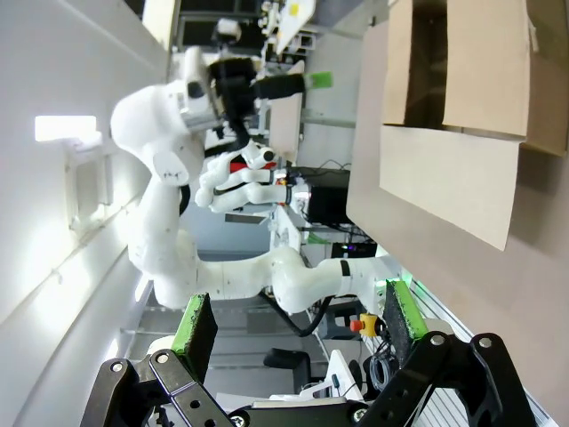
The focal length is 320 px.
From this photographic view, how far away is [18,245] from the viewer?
1542 mm

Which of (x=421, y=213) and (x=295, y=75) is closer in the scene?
(x=295, y=75)

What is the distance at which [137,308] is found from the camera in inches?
153.07

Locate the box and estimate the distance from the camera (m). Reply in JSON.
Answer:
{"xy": [480, 72], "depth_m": 0.303}

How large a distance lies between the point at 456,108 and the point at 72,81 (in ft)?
9.190

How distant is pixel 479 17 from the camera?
284mm

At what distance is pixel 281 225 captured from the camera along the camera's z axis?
229.5 cm

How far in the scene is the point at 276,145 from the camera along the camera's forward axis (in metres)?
2.339

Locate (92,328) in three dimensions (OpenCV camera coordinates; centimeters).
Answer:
(-187.6, 106.4, 265.6)

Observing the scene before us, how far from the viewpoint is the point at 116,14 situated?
263.0cm

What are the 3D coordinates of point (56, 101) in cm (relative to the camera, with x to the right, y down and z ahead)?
(-172.6, -88.7, 190.0)

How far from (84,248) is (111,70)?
1.824 m

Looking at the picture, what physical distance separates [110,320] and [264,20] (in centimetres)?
482.3

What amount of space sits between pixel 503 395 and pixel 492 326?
1.428 ft

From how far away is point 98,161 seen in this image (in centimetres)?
271.0

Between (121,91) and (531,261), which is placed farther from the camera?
(121,91)

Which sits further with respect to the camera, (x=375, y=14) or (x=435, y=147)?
(x=375, y=14)

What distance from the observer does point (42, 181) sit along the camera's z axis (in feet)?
5.964
